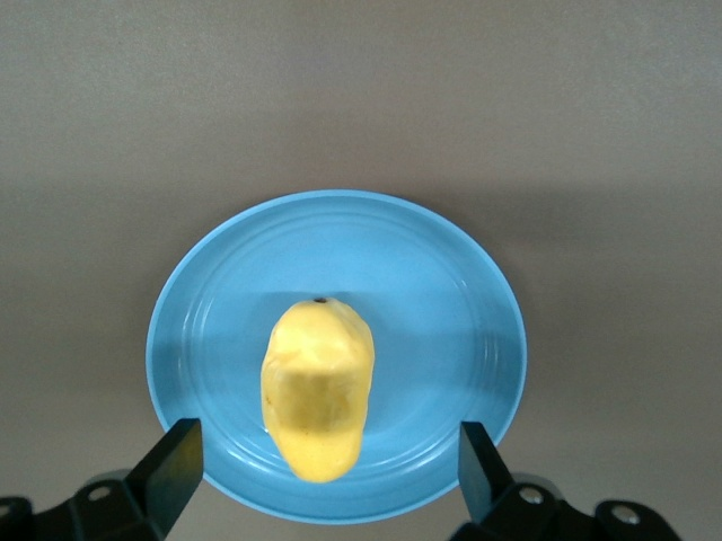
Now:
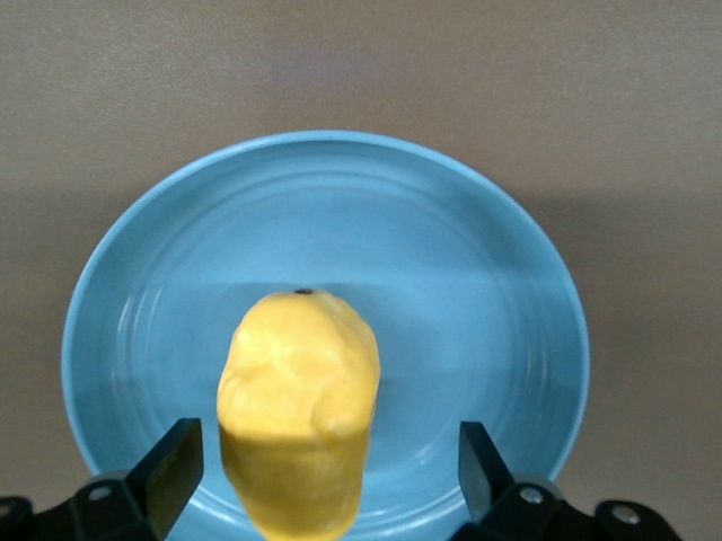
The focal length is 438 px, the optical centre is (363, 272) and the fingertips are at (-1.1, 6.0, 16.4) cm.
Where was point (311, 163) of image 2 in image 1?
[324, 208]
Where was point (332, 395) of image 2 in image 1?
[342, 372]
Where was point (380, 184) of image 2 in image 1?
[374, 221]
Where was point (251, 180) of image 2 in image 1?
[280, 220]
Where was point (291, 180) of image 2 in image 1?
[309, 219]
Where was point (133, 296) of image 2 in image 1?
[194, 302]
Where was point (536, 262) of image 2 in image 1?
[487, 277]
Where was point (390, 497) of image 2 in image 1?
[385, 453]
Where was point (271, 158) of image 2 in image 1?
[294, 206]
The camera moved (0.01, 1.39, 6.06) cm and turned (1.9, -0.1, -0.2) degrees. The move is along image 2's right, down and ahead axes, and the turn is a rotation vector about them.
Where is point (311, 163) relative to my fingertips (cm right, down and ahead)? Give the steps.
Match in image 1: (324, 208)
Lens distortion: small
With the camera's turn undone = (324, 208) rotated by (-1.9, 0.1, 0.2) degrees = (325, 223)
Disparity in y = 223 - 163 = 60 px
Pixels from centre = 223 - 272 = -49 px
Depth = (focal length * move down - pixels from centre * move ahead) / disparity = (438 * 1.39 - (-49) * 6.06) / 60 = (608.82 - (-296.94)) / 60 = 905.76 / 60 = 15.1 cm
Right of the camera = (x - centre x) * depth / focal length = (311 - 363) * 15.1 / 438 = -1.8 cm
Down from the camera = (y - centre y) * depth / focal length = (163 - 272) * 15.1 / 438 = -3.8 cm
From the fingertips = (right, down, depth) - fingertips = (-1.8, -3.8, 15.1) - (-1.1, 6.0, 16.4) = (-0.7, -9.8, -1.3) cm
Between the fingers? no
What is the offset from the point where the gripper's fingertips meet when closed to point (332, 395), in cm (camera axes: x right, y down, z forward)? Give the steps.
Match in image 1: (342, 372)
Lens distortion: small
With the camera's turn undone = (342, 372) rotated by (-1.9, 0.1, 0.2) degrees = (342, 387)
Disparity in x = 342 - 332 = 10 px
Pixels from centre = 342 - 363 = -21 px
Depth = (focal length * move right - pixels from centre * move ahead) / disparity = (438 * 0.01 - (-21) * 6.06) / 10 = (4.38 - (-127.26)) / 10 = 131.64 / 10 = 13.2 cm
Right of the camera = (x - centre x) * depth / focal length = (332 - 363) * 13.2 / 438 = -0.9 cm
Down from the camera = (y - centre y) * depth / focal length = (395 - 272) * 13.2 / 438 = 3.7 cm
From the fingertips = (right, down, depth) - fingertips = (-0.9, 3.7, 13.2) - (-1.1, 6.0, 16.4) = (0.2, -2.3, -3.2) cm
Between the fingers? no
